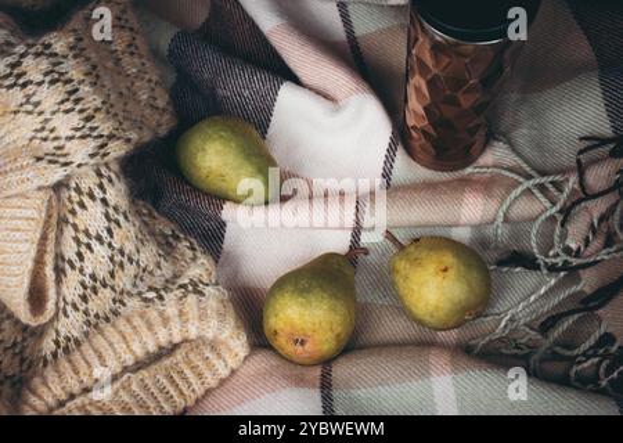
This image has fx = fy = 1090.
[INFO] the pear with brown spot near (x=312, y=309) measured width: 6.1cm
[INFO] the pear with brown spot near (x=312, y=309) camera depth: 71.4cm
